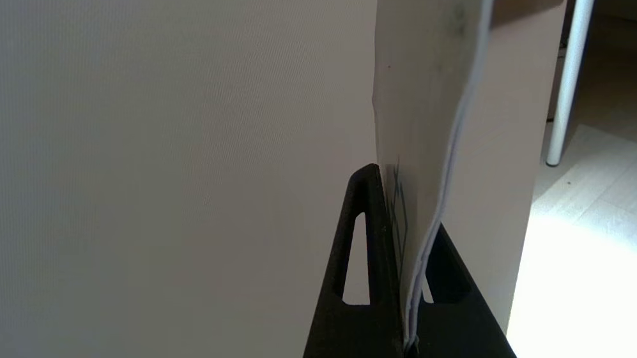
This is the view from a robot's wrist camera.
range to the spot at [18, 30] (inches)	7.6
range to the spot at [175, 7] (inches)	8.5
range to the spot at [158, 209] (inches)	10.7
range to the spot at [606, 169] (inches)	51.3
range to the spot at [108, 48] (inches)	8.3
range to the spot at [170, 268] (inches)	11.9
